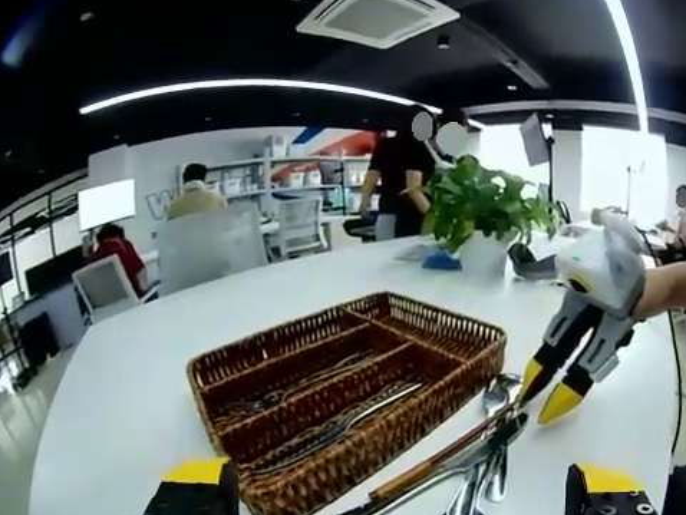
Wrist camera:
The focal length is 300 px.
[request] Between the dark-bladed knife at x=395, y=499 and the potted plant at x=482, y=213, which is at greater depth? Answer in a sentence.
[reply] It's the potted plant.
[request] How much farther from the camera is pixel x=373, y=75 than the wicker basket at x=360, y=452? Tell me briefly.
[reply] Roughly 3.46 m.
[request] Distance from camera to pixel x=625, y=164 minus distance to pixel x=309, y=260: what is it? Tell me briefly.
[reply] Just about 1.84 m.
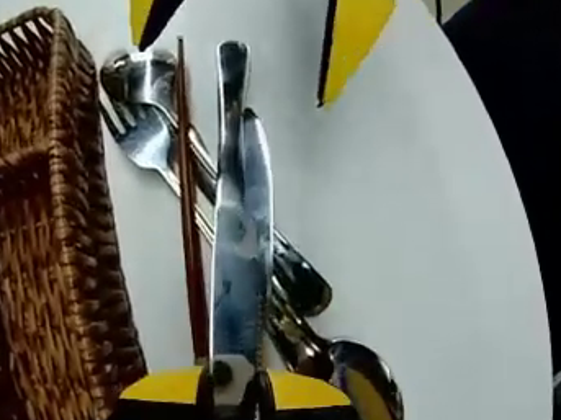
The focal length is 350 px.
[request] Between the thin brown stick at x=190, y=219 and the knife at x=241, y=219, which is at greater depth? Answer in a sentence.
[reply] It's the thin brown stick.
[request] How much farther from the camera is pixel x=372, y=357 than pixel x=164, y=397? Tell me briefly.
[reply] Roughly 0.07 m.
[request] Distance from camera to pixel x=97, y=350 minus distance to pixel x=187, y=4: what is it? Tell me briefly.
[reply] Just about -0.09 m.
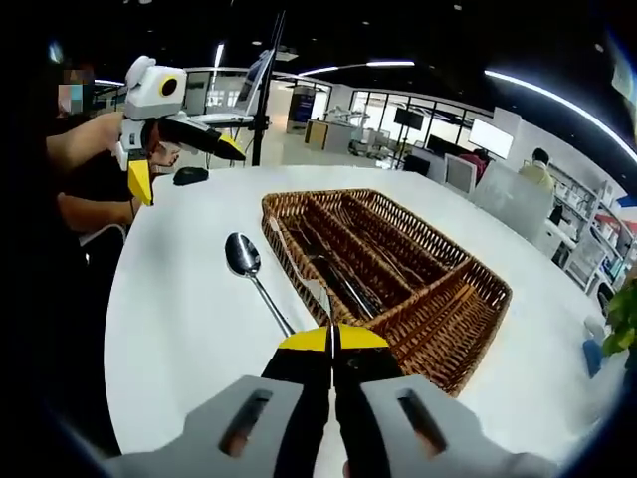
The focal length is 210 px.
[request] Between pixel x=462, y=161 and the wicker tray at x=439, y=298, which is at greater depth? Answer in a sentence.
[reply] It's pixel x=462, y=161.
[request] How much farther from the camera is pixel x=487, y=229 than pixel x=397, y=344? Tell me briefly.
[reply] Roughly 0.39 m.
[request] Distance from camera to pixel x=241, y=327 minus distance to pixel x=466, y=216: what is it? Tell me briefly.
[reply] Just about -0.44 m.
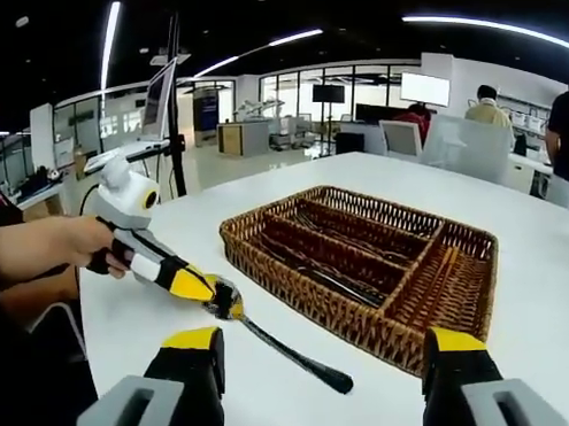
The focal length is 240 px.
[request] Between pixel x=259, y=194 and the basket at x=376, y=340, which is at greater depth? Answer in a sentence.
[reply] It's pixel x=259, y=194.
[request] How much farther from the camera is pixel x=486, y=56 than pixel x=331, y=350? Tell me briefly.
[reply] Roughly 2.32 m.
